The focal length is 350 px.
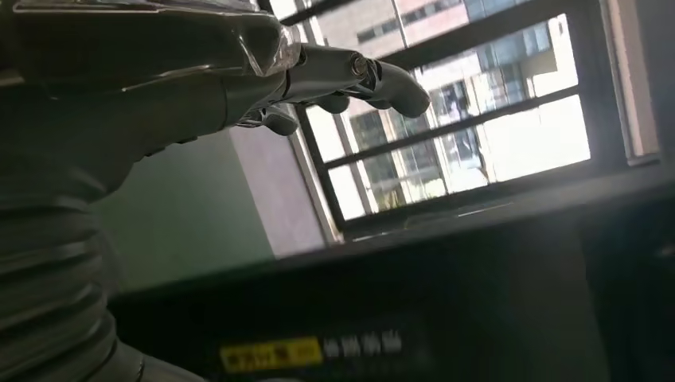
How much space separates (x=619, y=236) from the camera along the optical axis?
209 millimetres

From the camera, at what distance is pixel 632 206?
203 millimetres

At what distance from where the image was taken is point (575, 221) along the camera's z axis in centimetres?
21.1

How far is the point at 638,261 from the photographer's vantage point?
0.690 feet

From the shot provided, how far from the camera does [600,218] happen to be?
208 millimetres

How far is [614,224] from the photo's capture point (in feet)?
0.681

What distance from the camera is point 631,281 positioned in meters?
0.214

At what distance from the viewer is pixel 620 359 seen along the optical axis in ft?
0.747
